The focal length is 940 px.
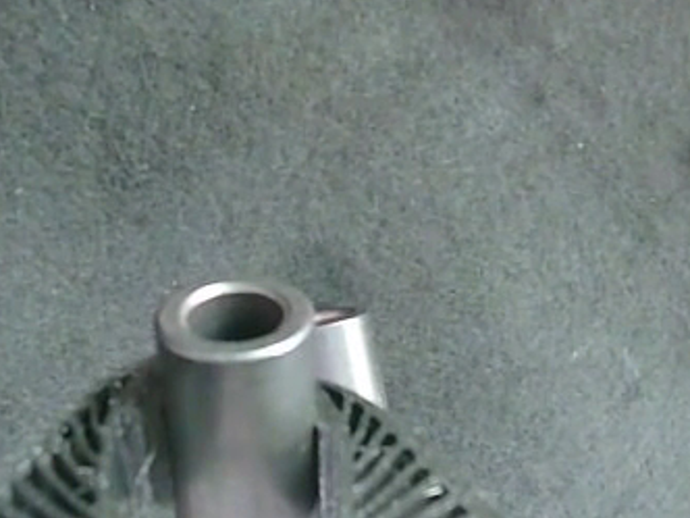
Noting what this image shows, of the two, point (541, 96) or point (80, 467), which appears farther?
point (541, 96)

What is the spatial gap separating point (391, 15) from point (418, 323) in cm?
6.3

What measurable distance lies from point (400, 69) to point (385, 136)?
0.046 ft

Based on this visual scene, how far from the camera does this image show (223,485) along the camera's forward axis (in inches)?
4.58

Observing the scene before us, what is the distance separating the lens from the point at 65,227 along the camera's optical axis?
6.63 inches

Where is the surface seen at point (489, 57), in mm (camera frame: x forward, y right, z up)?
(202, 30, 43)

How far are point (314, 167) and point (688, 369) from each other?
0.101 metres

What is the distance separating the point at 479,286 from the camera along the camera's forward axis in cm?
20.2

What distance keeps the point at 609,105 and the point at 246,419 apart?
0.441ft

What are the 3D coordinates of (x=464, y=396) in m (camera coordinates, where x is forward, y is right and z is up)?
(0.201, 0.025, -0.029)

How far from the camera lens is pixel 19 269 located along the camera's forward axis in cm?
16.5

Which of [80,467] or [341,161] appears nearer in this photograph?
[80,467]

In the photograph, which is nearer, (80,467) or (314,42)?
(80,467)

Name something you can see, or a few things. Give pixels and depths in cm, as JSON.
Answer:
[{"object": "dark sleeve", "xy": [235, 427], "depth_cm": 11.2}]

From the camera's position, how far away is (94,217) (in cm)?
17.1

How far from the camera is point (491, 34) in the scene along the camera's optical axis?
202 mm

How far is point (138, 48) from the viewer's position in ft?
0.568

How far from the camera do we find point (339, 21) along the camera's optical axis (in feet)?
0.620
